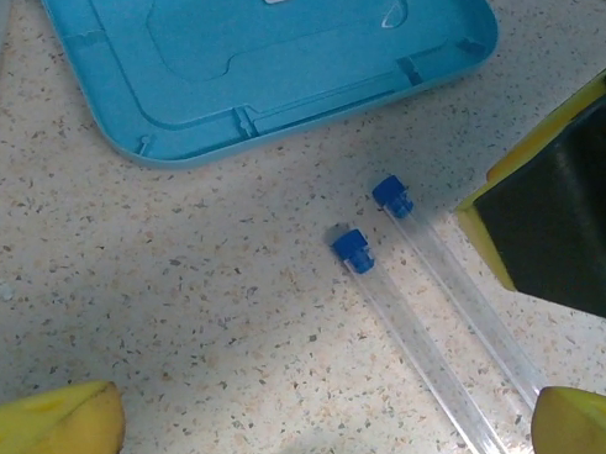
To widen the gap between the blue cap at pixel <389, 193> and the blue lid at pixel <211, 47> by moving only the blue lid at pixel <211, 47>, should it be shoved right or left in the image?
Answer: left
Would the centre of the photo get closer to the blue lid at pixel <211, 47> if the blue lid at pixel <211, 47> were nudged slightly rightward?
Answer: yes
